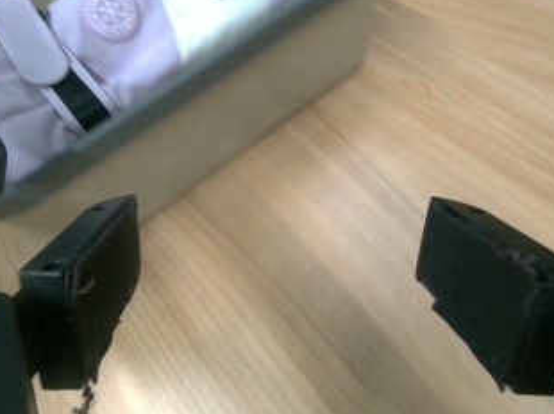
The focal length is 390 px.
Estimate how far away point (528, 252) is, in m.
0.069
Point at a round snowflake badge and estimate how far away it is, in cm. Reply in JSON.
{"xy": [102, 15], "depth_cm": 21.9}
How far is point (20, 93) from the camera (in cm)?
21.0
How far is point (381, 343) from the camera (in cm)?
18.9
